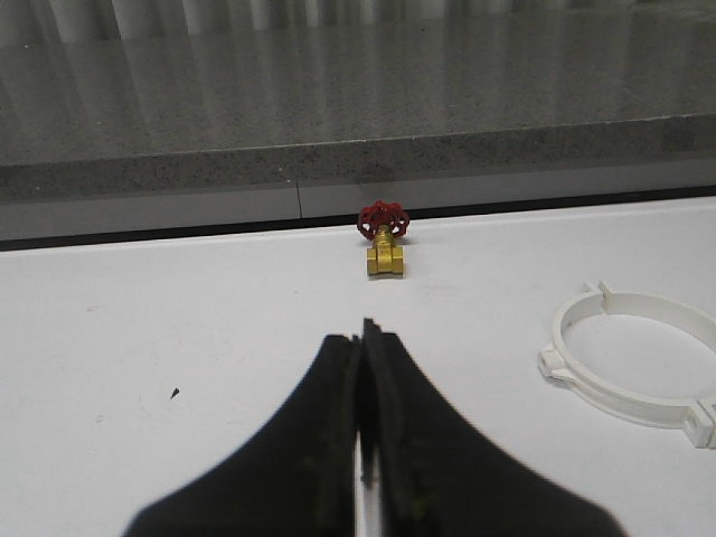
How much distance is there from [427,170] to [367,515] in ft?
1.435

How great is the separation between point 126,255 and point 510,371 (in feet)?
1.330

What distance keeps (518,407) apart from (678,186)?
36.7 centimetres

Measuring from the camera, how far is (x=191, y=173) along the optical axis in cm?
56.3

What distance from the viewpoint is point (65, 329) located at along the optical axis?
48.2cm

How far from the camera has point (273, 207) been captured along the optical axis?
59.4cm

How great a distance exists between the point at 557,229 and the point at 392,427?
519mm

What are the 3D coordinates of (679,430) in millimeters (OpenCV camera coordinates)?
(201, 117, 346)

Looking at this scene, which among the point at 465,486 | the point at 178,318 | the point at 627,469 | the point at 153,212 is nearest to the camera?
the point at 465,486

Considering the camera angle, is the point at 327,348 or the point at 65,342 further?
the point at 65,342

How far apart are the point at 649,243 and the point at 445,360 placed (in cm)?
25.5

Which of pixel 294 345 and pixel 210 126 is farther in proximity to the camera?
pixel 210 126

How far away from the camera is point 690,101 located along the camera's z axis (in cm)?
56.5

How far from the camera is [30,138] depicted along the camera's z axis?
2.023 feet

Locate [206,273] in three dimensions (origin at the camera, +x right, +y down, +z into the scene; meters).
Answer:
(-0.150, 0.029, 0.541)

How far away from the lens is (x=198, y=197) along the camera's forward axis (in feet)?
1.909

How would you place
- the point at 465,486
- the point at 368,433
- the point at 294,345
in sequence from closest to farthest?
the point at 465,486, the point at 368,433, the point at 294,345

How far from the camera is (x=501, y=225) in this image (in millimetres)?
576

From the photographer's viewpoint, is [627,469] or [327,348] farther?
[627,469]

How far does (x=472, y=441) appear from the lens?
0.076m

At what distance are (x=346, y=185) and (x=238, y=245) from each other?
0.131m

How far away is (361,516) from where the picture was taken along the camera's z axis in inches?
6.74

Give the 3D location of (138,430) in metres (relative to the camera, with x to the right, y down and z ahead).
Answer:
(-0.151, 0.128, 0.379)
